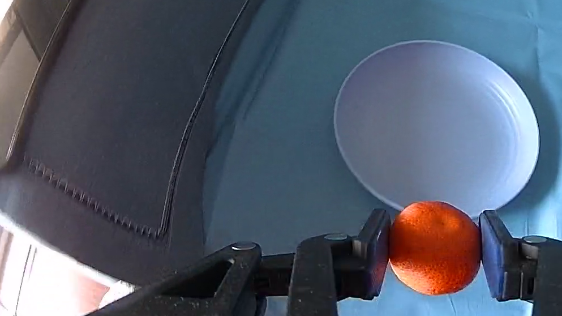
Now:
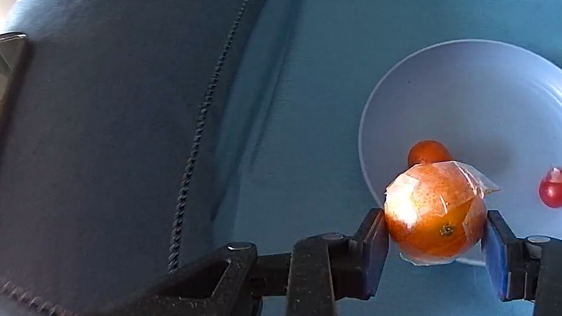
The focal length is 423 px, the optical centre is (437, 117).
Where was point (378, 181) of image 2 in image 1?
[346, 141]
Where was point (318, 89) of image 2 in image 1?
[308, 64]
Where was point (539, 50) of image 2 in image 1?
[496, 59]
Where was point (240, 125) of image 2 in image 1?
[240, 84]
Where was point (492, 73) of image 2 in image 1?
[451, 72]
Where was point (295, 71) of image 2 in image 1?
[291, 47]
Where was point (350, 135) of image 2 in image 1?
[328, 104]
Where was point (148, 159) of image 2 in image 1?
[167, 94]
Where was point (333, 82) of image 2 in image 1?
[321, 61]
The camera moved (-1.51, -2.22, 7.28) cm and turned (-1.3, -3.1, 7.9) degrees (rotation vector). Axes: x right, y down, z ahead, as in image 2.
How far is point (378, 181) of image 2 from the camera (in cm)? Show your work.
Match in image 1: (346, 141)
Lens distortion: small
Without the rotation = (346, 141) rotated by (1.3, 3.1, -7.9) degrees = (373, 142)
Parallax in y = 142 - 181 = -39 px
Pixels from centre = 142 - 117 = 25 px
Depth = (focal length * move down - pixels from centre * move ahead) / parallax = (423 * (-2.22) - 25 * 7.28) / (-39) = (-939.06 - 182) / (-39) = -1121.06 / (-39) = 28.7 cm
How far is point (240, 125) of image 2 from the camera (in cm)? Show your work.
Match in image 1: (240, 84)
Lens distortion: too large to triangulate
Depth by eye ~ 31.1 cm
